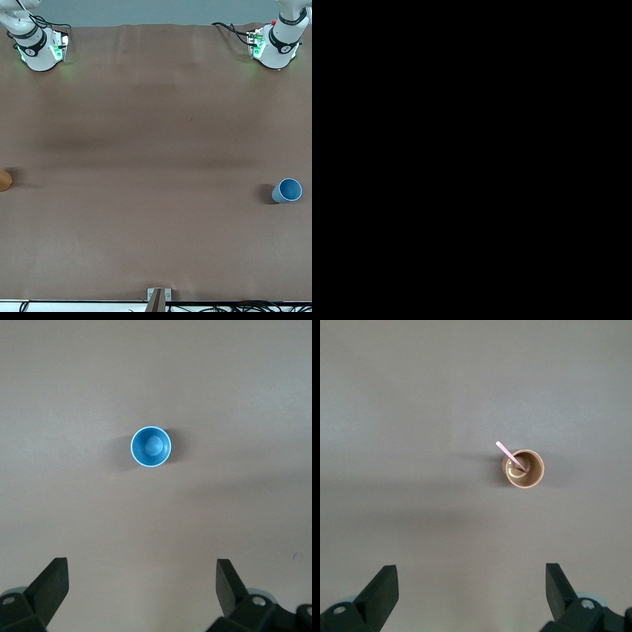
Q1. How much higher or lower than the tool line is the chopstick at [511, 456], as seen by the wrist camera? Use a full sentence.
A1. Viewed through the wrist-mounted camera, the chopstick at [511, 456] is displaced vertically from the gripper's boresight by 59 mm up.

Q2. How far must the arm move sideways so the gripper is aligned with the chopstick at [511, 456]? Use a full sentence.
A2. Seen from the wrist camera, the chopstick at [511, 456] is offset from the fingertips by 62 mm to the right.

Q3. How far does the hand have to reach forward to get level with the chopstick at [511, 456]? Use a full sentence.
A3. The along-axis distance from the fingertips to the chopstick at [511, 456] works out to 375 mm.

